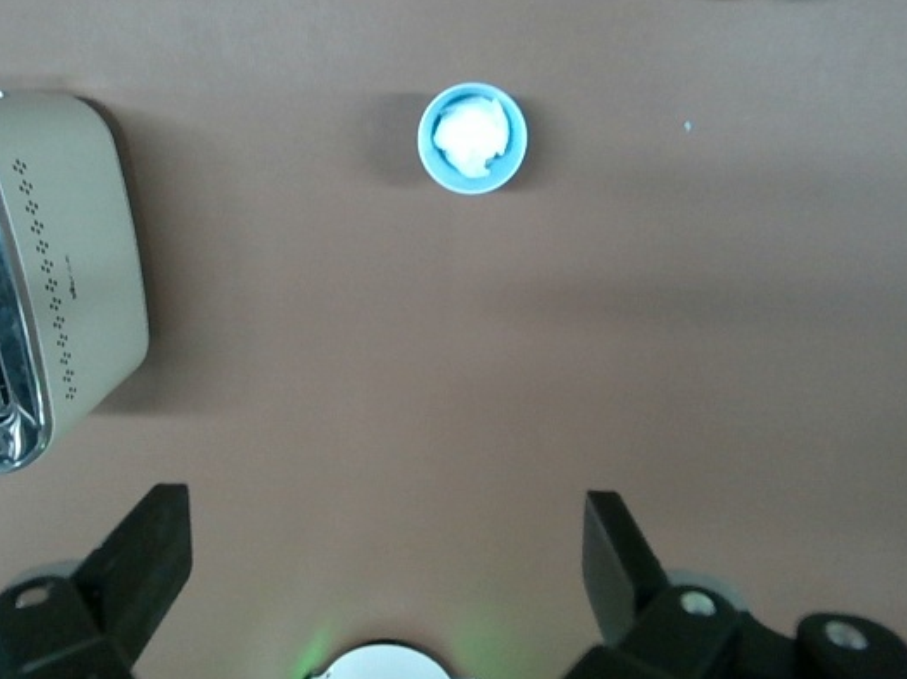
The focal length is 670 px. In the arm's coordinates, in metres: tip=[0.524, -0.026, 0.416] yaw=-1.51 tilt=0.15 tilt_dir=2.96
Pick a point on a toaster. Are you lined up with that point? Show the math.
Toaster: at (7, 266)
Where the gripper would land: (435, 230)
Gap right in the picture ≈ -0.262 m
Gap up in the picture ≈ 0.012 m, ignoring height (the point only appears below the landing spot because of the viewpoint)
Picture right, in the arm's axes = (cos(yaw), sin(yaw)) = (cos(-1.51), sin(-1.51)) = (0.061, -0.998)
Picture up, in the arm's axes = (-sin(yaw), cos(yaw)) = (0.998, 0.061)
Move = gap right × picture right + gap up × picture up = -0.262 × (0.061, -0.998) + 0.012 × (0.998, 0.061) = (-0.004, 0.262) m
Goal = tip + move = (0.524, -0.026) + (-0.004, 0.262) = (0.520, 0.236) m
Distance to move = √((-0.004)² + 0.262²) = 0.262 m
Lined up (within 0.02 m)? 0.262 ≥ 0.02, so no
